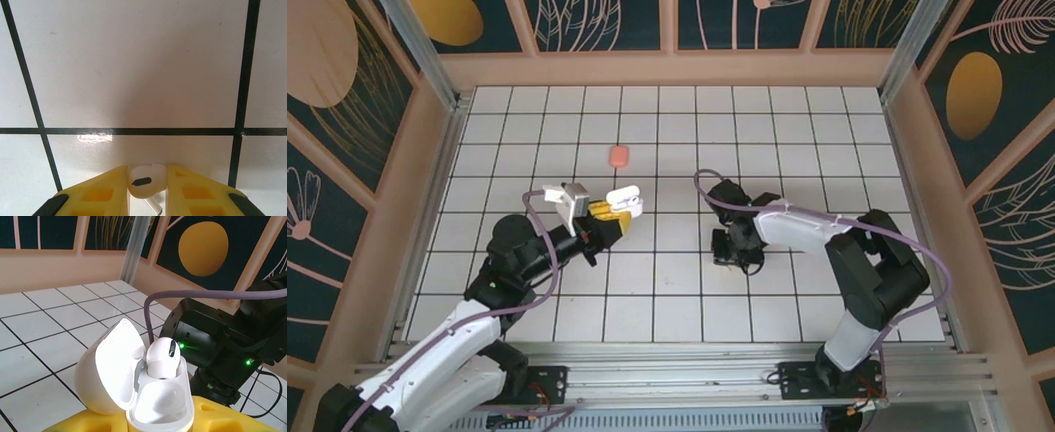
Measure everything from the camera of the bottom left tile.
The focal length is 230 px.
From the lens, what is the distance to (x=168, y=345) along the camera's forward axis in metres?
0.10

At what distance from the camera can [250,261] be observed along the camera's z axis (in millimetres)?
687

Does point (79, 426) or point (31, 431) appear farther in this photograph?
point (31, 431)

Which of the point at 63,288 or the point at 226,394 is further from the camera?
the point at 63,288

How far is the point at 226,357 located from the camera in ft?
0.88

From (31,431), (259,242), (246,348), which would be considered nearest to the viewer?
(246,348)

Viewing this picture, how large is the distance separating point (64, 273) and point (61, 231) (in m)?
0.13

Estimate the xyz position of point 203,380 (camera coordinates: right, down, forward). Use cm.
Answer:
(7.8, 7.4, 29.5)

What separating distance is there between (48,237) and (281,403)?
730 millimetres

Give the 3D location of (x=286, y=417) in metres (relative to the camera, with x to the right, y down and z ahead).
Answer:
(0.324, 0.212, 0.499)

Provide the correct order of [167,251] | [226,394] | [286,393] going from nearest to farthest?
1. [226,394]
2. [286,393]
3. [167,251]

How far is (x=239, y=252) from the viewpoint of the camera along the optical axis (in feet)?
2.30

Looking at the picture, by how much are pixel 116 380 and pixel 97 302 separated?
2.136 ft

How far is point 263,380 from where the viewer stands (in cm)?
60.4

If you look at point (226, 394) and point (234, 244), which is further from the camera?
point (234, 244)

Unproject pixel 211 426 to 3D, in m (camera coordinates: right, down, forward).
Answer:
(0.021, 0.031, 0.068)

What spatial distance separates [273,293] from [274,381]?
0.50 meters

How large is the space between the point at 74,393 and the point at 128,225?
2.140ft

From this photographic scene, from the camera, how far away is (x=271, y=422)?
47.2 cm

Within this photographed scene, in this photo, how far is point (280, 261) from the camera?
64.0 centimetres

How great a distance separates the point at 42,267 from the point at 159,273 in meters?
0.42

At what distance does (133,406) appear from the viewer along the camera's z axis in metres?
0.07

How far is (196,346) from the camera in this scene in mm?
255
